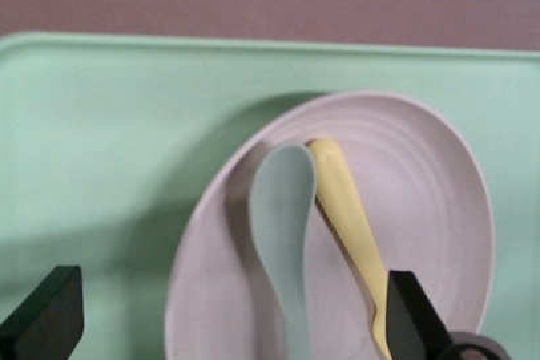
**How far should the fingers shift up or down, in the wrist frame, to be in line with the tray at (81,144)?
A: up by 4 cm B: down by 4 cm**
A

**How far should the fingers shift up or down, in the wrist frame, to be in line with the spoon at (285,177)?
A: up by 2 cm B: down by 2 cm**
A

**How far should the fingers shift up or down, in the wrist frame, to be in line with the plate at (418,177)? Answer in cm.**
up by 1 cm

**how far ahead of the gripper tips is the spoon at (285,177) along its axis
A: 12 cm B: 8 cm C: 19 cm D: 5 cm**
B

**Estimate how much forward motion is left before the fingertips draw level with the tray at (81,144).
A: 18 cm B: 9 cm C: 3 cm D: 5 cm**
D

**Is the spoon at (285,177) rightward of where the gripper currently is?
A: No B: Yes**
B

**Report the distance the plate at (418,177) lies ahead of the fingertips along the gripper's heading.
A: 5 cm B: 12 cm C: 26 cm**
B

